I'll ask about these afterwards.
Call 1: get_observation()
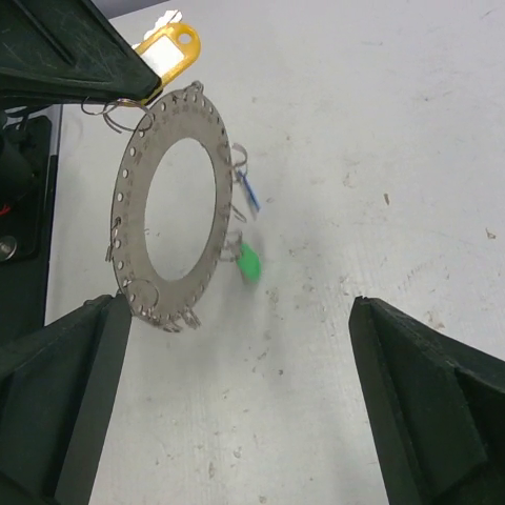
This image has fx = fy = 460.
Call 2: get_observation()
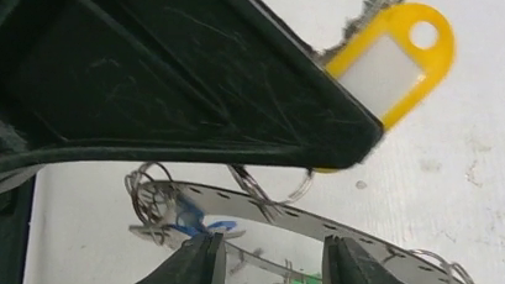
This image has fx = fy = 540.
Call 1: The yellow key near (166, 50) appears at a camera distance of 20cm.
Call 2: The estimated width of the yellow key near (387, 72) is 3cm.
